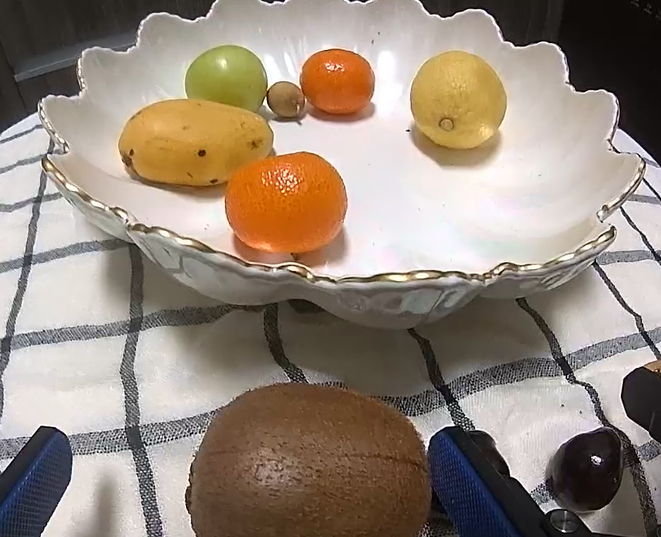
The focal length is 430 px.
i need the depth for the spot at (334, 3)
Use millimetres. The camera sees the spot at (334, 3) at a depth of 284mm.
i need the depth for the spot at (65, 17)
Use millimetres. The camera sees the spot at (65, 17) at a depth of 520mm.
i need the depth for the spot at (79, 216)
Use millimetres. The camera sees the spot at (79, 216) at a depth of 205mm.
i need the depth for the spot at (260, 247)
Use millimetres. The camera sees the spot at (260, 247) at a depth of 161mm.
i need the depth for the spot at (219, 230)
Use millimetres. The camera sees the spot at (219, 230) at a depth of 188mm.
